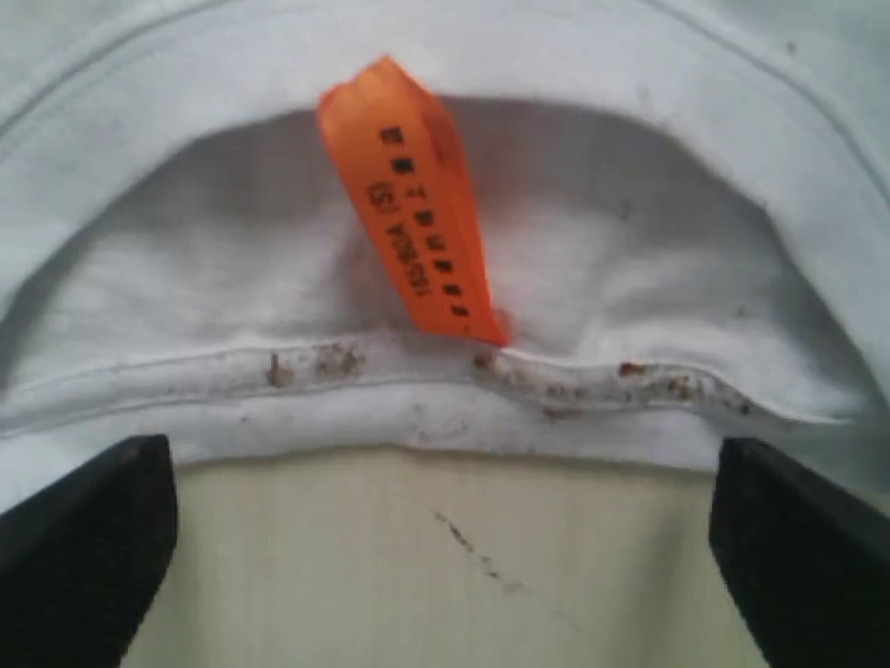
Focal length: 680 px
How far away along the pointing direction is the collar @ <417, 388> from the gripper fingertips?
around 0.013 meters

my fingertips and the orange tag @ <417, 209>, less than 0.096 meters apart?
yes

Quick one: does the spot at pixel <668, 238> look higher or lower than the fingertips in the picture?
higher

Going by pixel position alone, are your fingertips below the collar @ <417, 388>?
yes

